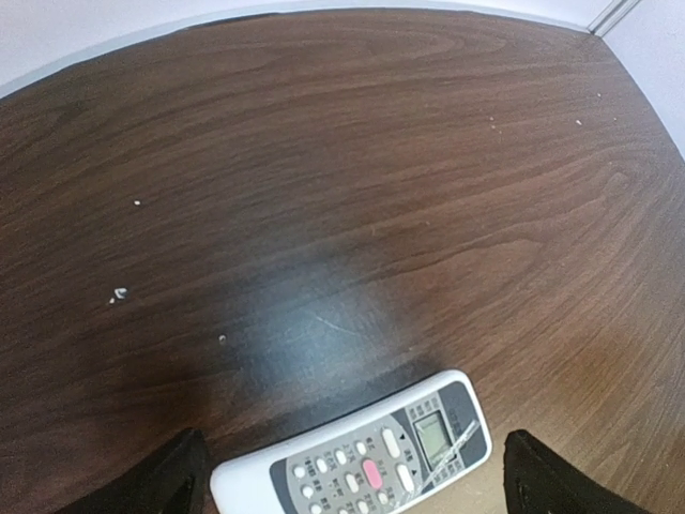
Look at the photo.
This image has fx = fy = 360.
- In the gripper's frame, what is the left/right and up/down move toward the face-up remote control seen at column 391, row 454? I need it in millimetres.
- right: 16 mm, down: 49 mm
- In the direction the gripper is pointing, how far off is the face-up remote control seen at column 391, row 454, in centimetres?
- approximately 3.6 cm
